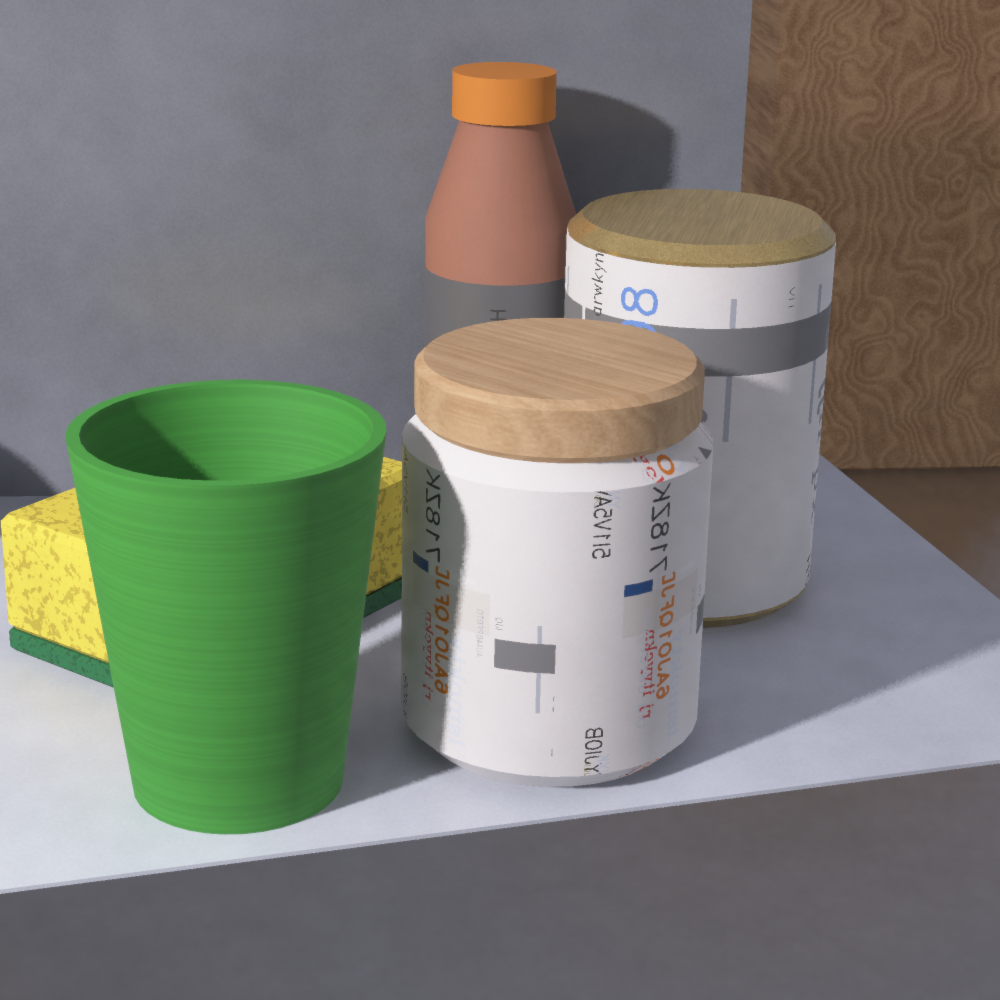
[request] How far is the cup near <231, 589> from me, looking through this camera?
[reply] About 0.437 m
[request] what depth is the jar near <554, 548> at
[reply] About 0.462 m
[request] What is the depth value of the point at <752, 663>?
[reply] About 0.556 m
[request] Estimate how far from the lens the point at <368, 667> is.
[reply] About 0.549 m
